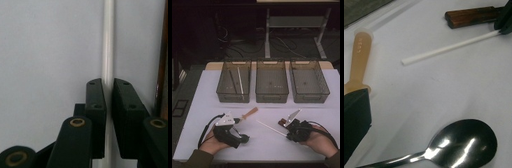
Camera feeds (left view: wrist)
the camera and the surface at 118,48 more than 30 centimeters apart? no
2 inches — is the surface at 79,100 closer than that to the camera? no
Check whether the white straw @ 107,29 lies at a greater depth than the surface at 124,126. yes
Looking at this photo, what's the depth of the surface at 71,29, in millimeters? 114 millimeters
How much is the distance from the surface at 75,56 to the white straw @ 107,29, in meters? 0.026 meters
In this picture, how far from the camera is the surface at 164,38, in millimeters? 103 millimeters
